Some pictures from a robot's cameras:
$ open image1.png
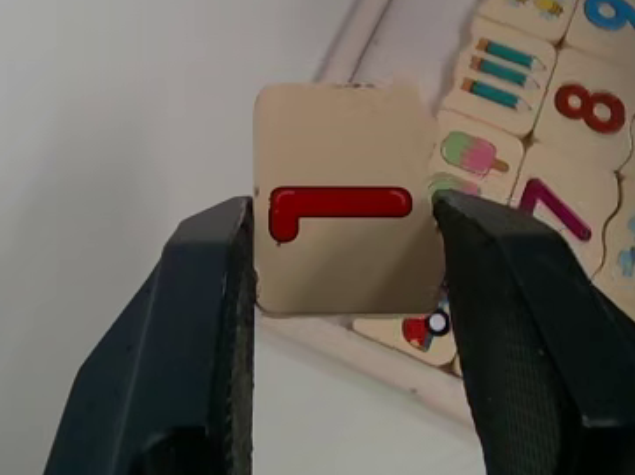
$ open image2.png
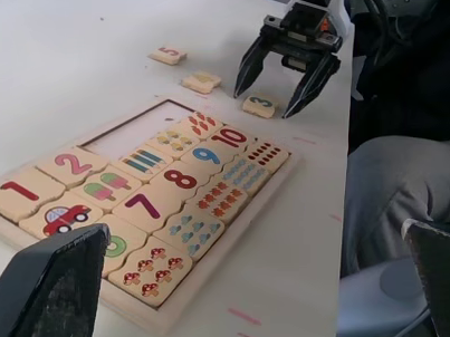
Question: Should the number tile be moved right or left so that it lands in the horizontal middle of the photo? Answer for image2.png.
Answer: right

